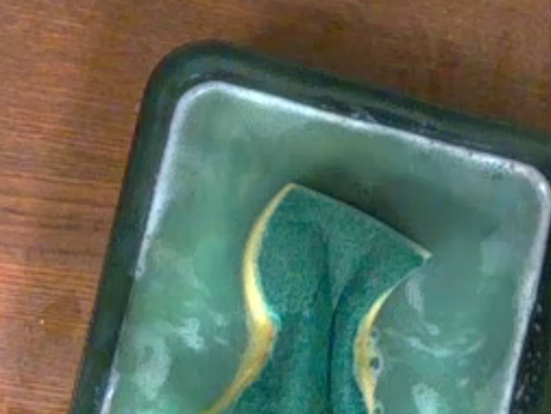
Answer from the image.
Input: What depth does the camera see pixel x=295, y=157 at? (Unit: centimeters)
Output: 31.0 centimeters
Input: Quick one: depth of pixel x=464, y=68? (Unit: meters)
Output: 0.325 meters
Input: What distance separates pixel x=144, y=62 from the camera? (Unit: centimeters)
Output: 31.9 centimeters
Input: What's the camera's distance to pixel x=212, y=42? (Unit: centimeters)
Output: 31.5 centimeters
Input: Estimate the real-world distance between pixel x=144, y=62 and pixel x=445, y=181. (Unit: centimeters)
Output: 14.1 centimeters
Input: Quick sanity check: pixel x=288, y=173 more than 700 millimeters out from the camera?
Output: No
